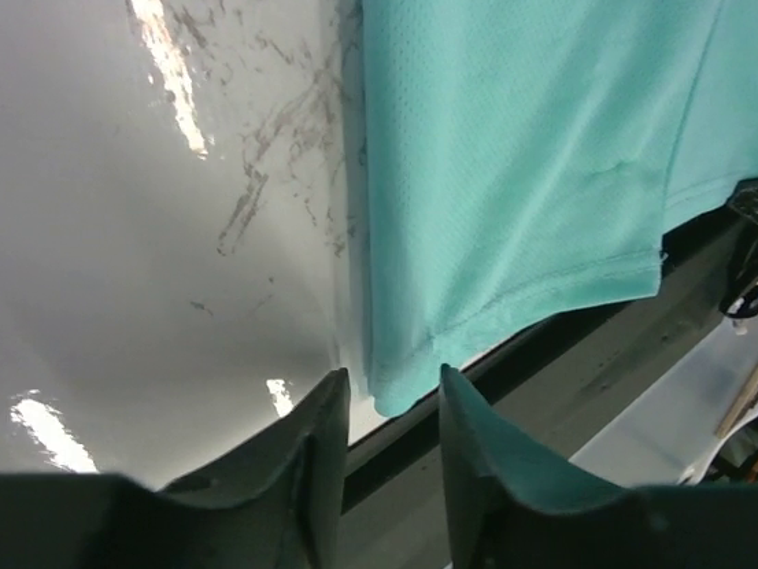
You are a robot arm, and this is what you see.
You're trying to reach the teal t-shirt at [555, 124]. Move left or right?
Answer:
Right.
fingertips to the teal t-shirt at [555, 124], forward component along the tool axis only? Round it.
Answer:
About 2 in.
